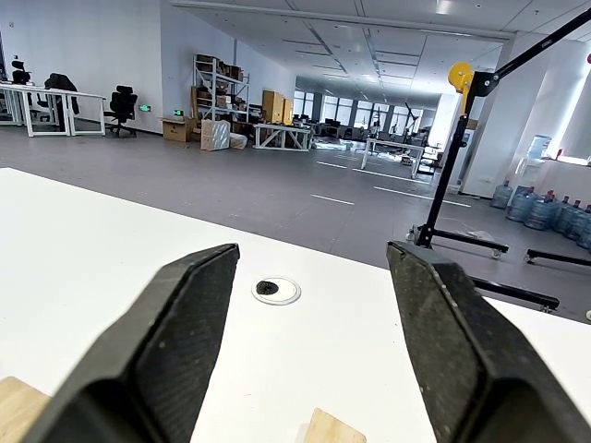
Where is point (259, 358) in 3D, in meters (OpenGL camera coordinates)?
(-0.040, -0.105, -0.238)

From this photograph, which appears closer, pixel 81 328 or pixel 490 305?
pixel 490 305

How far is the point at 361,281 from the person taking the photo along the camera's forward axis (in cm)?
37.7

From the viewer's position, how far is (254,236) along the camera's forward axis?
1.512 ft

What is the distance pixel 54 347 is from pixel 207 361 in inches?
9.06

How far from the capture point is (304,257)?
42.0cm

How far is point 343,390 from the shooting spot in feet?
0.73

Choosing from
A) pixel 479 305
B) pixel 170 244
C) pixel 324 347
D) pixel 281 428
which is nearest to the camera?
pixel 479 305

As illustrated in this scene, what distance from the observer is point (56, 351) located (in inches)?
8.52

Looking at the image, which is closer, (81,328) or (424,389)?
(424,389)

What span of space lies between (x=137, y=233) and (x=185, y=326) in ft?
1.36

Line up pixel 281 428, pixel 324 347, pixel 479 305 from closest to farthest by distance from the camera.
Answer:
1. pixel 479 305
2. pixel 281 428
3. pixel 324 347

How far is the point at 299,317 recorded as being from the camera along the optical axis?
0.29 meters

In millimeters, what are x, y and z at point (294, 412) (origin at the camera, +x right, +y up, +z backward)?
(-9, -126, -200)

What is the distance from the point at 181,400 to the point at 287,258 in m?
0.34

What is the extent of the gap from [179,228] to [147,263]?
116 millimetres

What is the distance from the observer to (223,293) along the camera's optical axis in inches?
3.44

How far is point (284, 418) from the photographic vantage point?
0.640 feet

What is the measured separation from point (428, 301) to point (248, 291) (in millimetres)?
275

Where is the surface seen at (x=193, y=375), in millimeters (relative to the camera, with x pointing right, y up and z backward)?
(-28, -34, -68)

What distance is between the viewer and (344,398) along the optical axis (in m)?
0.22

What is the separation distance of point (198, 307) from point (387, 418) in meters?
0.20

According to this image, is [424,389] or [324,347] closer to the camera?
[424,389]
